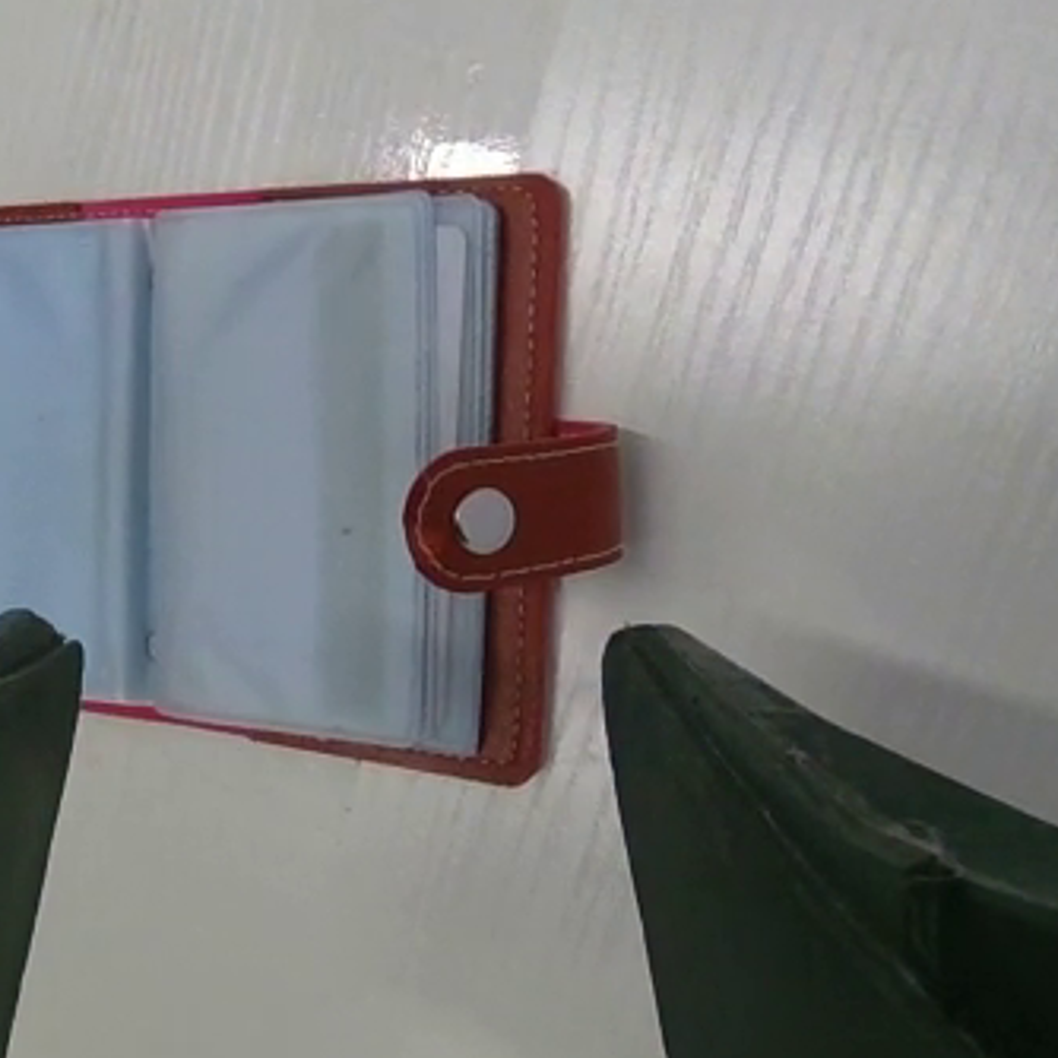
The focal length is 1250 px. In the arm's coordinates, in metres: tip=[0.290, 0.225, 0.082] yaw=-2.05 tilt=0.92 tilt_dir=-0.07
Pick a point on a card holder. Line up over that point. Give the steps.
Card holder: at (169, 416)
Where the gripper would land: (456, 606)
Gap right in the image ≈ -0.071 m
Gap up in the image ≈ 0.028 m
Image right, in the arm's axes = (cos(yaw), sin(yaw)) = (cos(-2.05), sin(-2.05)) = (-0.461, -0.887)
Image up, in the arm's axes = (-sin(yaw), cos(yaw)) = (0.887, -0.461)
Move = gap right × image right + gap up × image up = -0.071 × (-0.461, -0.887) + 0.028 × (0.887, -0.461) = (0.058, 0.050) m
New position = tip + move = (0.290, 0.225) + (0.058, 0.050) = (0.348, 0.275) m
Length of the move = √(0.058² + 0.050²) = 0.077 m
Lined up before moving (within 0.02 m)? 0.077 ≥ 0.02, so no
